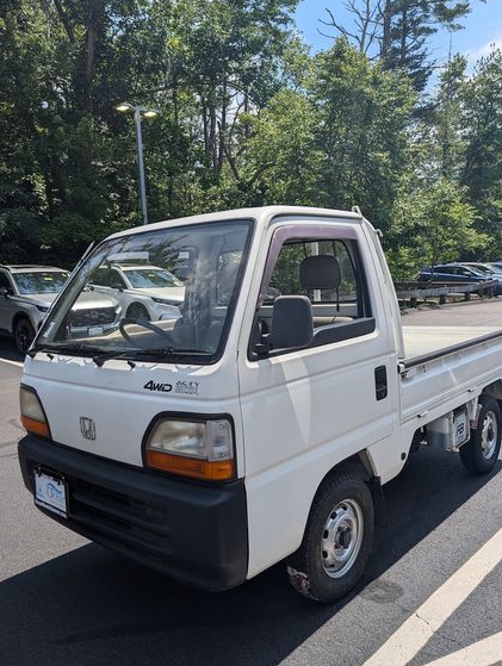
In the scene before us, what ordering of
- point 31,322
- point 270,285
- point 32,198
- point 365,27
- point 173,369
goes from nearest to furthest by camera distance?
point 173,369 → point 270,285 → point 31,322 → point 32,198 → point 365,27

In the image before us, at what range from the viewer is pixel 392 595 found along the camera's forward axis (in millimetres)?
2983

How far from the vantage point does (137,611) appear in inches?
114

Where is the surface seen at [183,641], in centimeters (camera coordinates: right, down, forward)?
(-32, 147, 265)

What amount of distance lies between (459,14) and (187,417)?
4658cm

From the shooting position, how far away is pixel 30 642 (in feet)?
8.71

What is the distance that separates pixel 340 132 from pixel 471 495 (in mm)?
17188

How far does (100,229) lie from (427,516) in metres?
18.3

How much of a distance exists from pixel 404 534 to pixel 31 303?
8.97 m

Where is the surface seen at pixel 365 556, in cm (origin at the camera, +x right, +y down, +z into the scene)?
(63, 123, 307)

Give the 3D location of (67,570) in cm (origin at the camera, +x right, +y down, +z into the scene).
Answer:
(-110, 143, 333)

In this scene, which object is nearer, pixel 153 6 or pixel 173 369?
pixel 173 369

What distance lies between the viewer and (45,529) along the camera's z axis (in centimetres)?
385

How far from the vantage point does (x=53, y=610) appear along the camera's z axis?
115 inches

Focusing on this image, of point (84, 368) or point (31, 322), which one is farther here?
point (31, 322)

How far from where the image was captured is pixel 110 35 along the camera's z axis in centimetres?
2105

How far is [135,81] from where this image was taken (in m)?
22.1

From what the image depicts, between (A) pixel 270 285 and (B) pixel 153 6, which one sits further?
(B) pixel 153 6

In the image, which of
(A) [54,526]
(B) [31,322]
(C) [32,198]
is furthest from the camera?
(C) [32,198]

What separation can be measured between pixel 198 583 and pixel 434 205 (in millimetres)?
24730

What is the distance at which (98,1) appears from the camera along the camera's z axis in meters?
20.3

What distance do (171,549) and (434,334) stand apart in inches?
145

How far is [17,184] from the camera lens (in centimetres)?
1968
